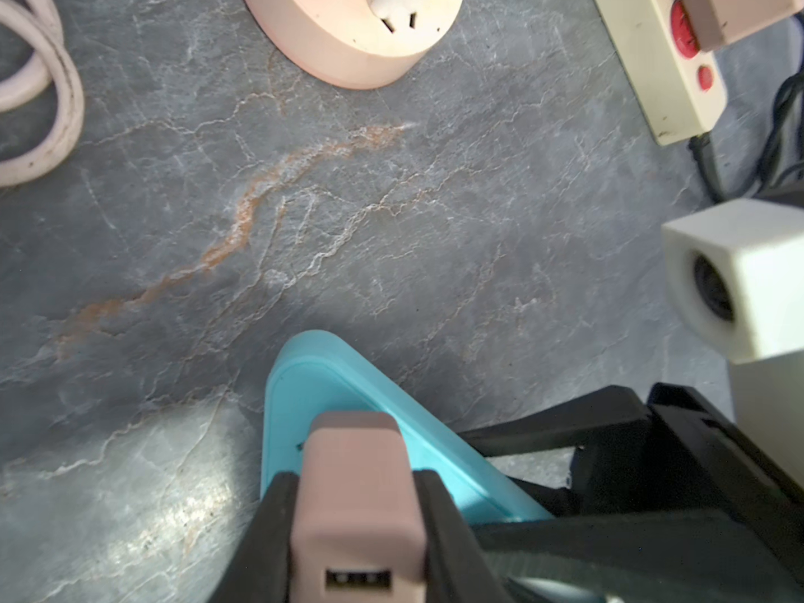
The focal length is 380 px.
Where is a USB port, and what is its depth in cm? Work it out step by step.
Position in the image: (355, 580)
Endpoints: (325, 579), (390, 580)
Size in the image = √((390 - 325)² + (580 - 579)²) = 65 px
Physical size ≈ 1.1 cm
Distance from the camera = focal length × physical size / size in the image = 380 × 1.1 / 65 = 6.4 cm
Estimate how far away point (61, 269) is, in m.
0.130
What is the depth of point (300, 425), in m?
0.112
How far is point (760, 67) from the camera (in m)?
0.360
